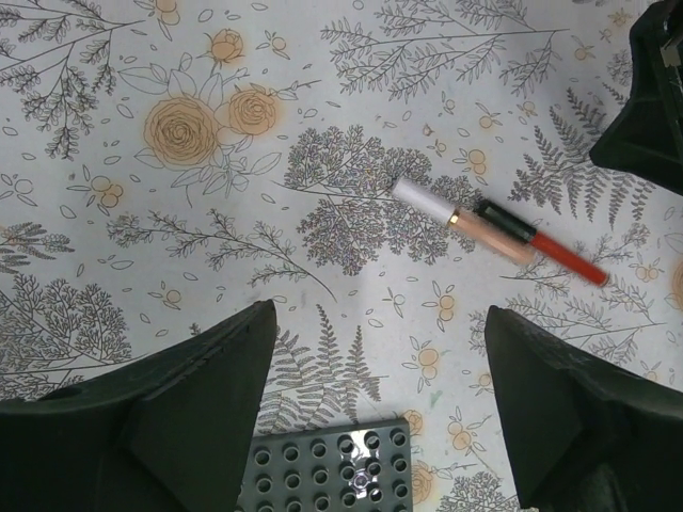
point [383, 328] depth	28.4 cm.
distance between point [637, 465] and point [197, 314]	24.4 cm.
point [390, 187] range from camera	28.5 cm.
